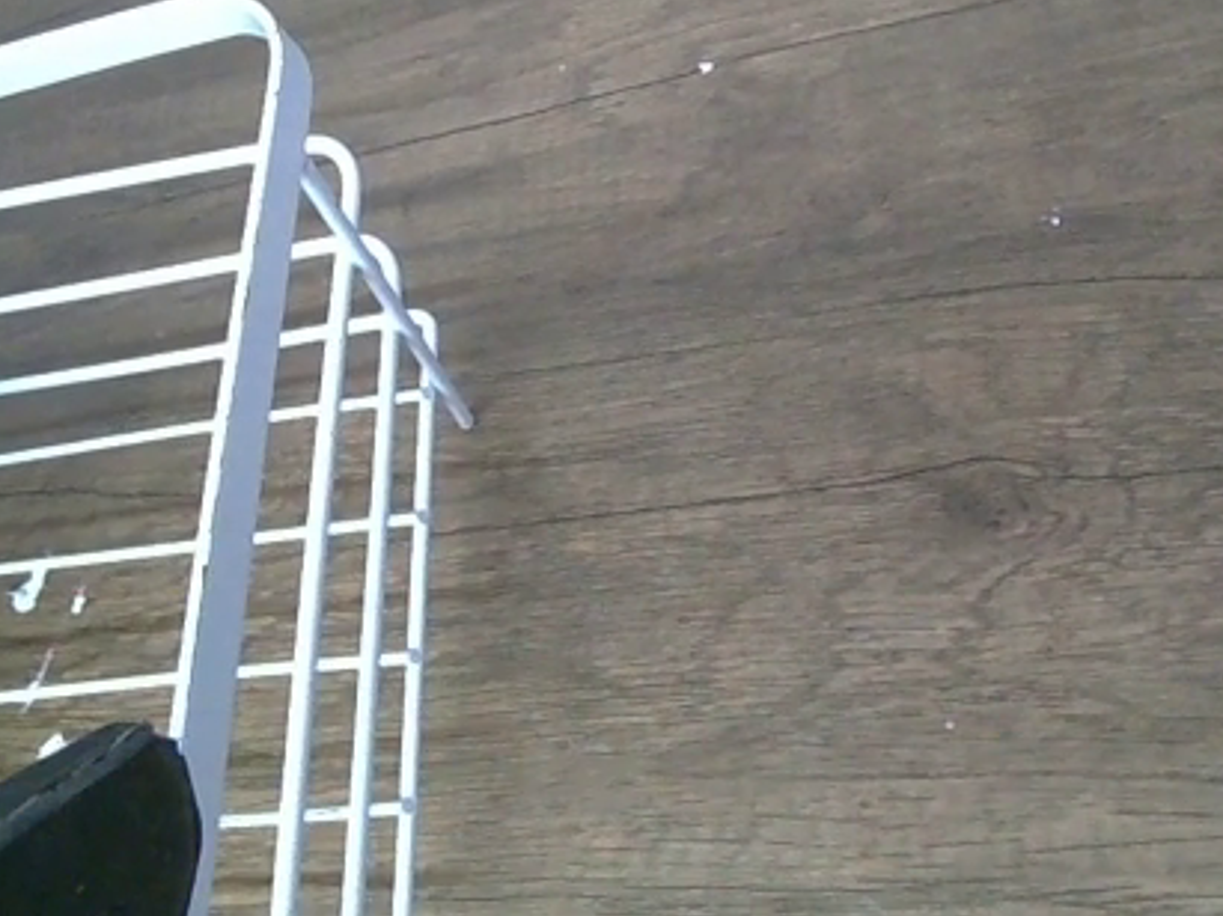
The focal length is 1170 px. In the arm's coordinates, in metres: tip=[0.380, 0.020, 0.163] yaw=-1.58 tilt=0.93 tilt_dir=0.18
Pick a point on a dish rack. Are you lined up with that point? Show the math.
Dish rack: at (10, 411)
Where the gripper would land if it went straight down: (908, 886)
Gap right in the image ≈ -0.247 m
Gap up in the image ≈ 0.124 m
Image right, in the arm's axes = (cos(yaw), sin(yaw)) = (cos(-1.58), sin(-1.58)) = (-0.009, -1.000)
Image up, in the arm's axes = (-sin(yaw), cos(yaw)) = (1.000, -0.009)
Move = gap right × image right + gap up × image up = -0.247 × (-0.009, -1.000) + 0.124 × (1.000, -0.009) = (0.126, 0.246) m
Target = tip + move = (0.380, 0.020) + (0.126, 0.246) = (0.506, 0.266) m
Distance to move = √(0.126² + 0.246²) = 0.276 m
Lined up (within 0.02 m)? 0.276 ≥ 0.02, so no
